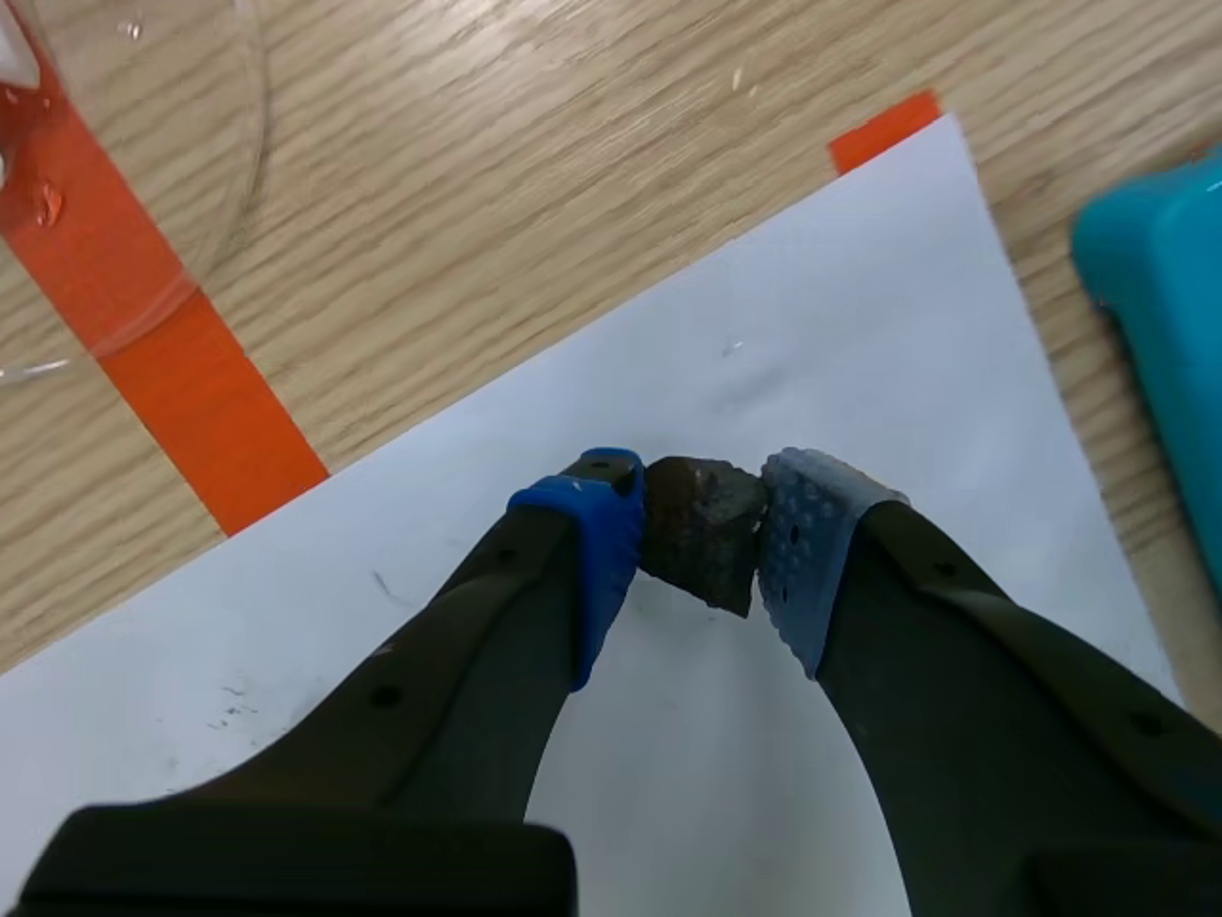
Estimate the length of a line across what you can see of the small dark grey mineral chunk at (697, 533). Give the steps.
Physical size ≈ 2.2 cm
Edge pixels: (644, 526), (759, 542)
Size in pixels = √((759 - 644)² + (542 - 526)²) = 116 px
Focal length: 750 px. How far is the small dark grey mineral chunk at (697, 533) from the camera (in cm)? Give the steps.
Distance = focal length × physical size / size in pixels = 750 × 2.2 / 116 = 14.2 cm
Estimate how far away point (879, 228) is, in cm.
12.2
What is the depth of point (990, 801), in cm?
8.8
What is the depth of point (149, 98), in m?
0.107
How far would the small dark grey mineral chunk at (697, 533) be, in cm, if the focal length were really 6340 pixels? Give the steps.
Distance = focal length × physical size / size in pixels = 6340 × 2.2 / 116 = 120.2 cm
